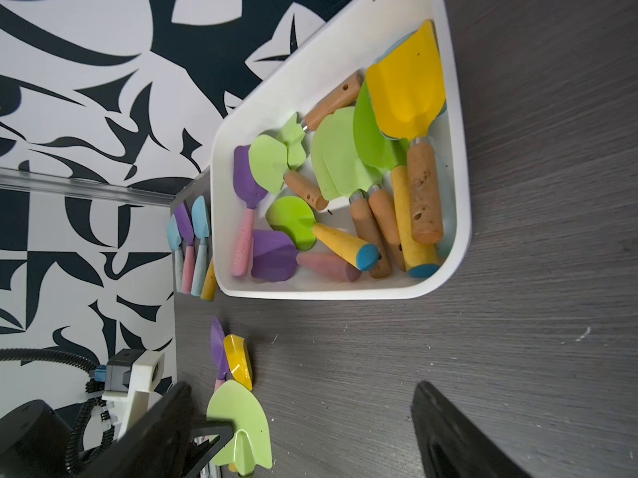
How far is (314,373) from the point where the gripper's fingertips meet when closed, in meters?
0.286

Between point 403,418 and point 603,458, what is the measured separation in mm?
140

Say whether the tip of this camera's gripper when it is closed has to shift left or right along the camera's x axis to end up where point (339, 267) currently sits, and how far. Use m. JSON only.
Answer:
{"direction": "right", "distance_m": 0.024}

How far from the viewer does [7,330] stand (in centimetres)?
52.2

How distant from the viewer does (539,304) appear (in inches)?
8.17

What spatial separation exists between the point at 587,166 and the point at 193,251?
2.082 ft

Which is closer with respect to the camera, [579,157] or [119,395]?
[579,157]

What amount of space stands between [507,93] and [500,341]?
189 mm

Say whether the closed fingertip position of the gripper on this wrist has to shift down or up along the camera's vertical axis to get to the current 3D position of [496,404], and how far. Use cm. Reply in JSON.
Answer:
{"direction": "down", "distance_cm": 7.4}

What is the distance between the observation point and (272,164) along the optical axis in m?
0.390

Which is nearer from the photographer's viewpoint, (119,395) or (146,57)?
(119,395)

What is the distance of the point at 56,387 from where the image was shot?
1.834 feet

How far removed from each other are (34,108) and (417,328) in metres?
0.623

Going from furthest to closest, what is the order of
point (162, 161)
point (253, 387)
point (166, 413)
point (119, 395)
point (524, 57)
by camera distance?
point (162, 161), point (253, 387), point (119, 395), point (524, 57), point (166, 413)

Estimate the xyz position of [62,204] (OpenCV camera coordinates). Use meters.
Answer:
(-0.620, -0.079, 0.619)

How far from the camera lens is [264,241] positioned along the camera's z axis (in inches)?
15.82

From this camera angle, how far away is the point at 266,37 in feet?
1.145

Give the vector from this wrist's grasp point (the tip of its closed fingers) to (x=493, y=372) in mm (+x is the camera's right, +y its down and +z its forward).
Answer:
(146, 51, 130)

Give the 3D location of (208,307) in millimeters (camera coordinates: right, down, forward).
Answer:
(-243, 141, 576)

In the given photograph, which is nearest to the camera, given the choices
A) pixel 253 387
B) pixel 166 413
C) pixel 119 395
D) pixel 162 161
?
pixel 166 413

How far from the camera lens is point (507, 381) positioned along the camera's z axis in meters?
0.218

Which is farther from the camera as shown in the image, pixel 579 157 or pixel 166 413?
pixel 579 157

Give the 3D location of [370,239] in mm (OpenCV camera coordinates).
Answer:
(51, 0, 273)

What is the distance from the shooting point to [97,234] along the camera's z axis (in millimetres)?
658

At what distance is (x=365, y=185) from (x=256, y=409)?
0.818ft

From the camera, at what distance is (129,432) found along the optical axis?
0.206 feet

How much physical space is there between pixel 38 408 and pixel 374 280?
0.347 meters
